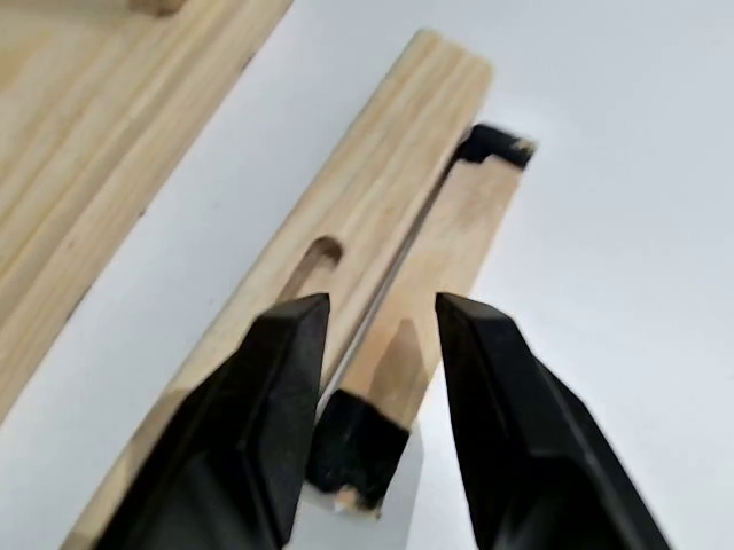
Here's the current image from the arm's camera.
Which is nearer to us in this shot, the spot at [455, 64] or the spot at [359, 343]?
It's the spot at [359, 343].
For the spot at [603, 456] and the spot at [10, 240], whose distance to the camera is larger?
The spot at [10, 240] is further away.
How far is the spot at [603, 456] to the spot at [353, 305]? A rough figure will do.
~0.07 m
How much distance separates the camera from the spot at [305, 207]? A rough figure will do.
It's 0.11 m away.
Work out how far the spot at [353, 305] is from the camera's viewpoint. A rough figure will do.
It's about 0.10 m away.
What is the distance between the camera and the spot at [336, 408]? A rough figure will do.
I'd estimate 0.10 m.
